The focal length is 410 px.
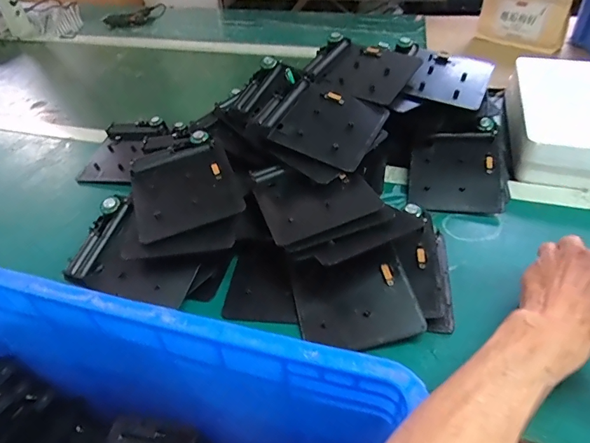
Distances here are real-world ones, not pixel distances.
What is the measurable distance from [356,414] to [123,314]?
0.21m

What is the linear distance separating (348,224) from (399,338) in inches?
4.44

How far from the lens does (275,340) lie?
1.062 feet

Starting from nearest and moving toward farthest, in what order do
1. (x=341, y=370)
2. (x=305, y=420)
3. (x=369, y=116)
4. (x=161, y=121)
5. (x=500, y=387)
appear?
(x=500, y=387) < (x=341, y=370) < (x=305, y=420) < (x=369, y=116) < (x=161, y=121)

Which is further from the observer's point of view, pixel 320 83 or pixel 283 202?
pixel 320 83

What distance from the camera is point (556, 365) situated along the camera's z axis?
0.25 meters

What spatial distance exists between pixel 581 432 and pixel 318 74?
445 millimetres

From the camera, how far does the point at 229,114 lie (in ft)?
1.74

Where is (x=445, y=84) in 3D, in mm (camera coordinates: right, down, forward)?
(192, -174, 519)

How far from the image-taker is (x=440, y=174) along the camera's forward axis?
0.52m

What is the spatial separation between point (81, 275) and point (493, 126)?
50.8 centimetres

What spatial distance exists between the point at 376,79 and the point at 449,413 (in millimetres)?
399

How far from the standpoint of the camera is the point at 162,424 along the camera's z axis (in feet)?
1.66

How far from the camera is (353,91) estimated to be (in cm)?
49.5

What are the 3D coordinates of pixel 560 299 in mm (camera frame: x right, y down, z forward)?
(194, 57, 299)

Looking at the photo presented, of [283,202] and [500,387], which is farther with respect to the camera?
[283,202]

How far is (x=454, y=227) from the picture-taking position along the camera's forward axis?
0.48 m

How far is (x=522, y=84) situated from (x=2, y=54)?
1.34 meters

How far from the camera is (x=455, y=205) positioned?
19.58 inches

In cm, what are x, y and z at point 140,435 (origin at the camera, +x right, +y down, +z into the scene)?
(-19.0, 26.3, 50.3)

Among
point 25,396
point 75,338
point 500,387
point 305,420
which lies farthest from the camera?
point 25,396

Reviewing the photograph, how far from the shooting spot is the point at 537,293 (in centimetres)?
31.7

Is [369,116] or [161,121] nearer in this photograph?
[369,116]
